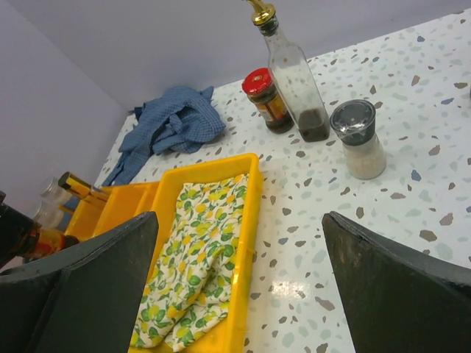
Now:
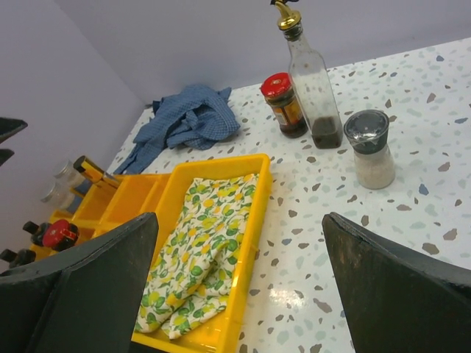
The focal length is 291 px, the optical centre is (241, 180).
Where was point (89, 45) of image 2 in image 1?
[62, 56]
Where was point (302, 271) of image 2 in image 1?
[301, 269]
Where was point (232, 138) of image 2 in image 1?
[219, 139]
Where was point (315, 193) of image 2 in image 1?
[307, 189]
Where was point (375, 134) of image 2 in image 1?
[363, 125]
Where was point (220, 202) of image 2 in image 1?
[212, 206]
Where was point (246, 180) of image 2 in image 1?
[236, 181]
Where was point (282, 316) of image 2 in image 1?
[285, 318]
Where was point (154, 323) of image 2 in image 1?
[157, 338]
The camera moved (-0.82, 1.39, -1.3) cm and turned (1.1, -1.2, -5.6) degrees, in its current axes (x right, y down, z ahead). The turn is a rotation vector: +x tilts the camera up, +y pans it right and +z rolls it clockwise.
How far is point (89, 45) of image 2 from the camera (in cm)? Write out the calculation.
Same point in image 1: (62, 56)
Lens distortion: small
With the camera's turn undone = (62, 56) rotated by (-1.1, 1.2, 5.6) degrees = (84, 48)
Parallax in x = 84 - 89 = -5 px, too small to triangulate
Estimated depth ≈ 95.0 cm
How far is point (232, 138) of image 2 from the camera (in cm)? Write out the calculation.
Same point in image 1: (219, 139)
Lens distortion: small
With the camera's turn undone = (219, 139) rotated by (-1.1, 1.2, 5.6) degrees = (229, 143)
Parallax in y = 143 - 138 = 5 px, too small to triangulate
Estimated depth ≈ 75.5 cm
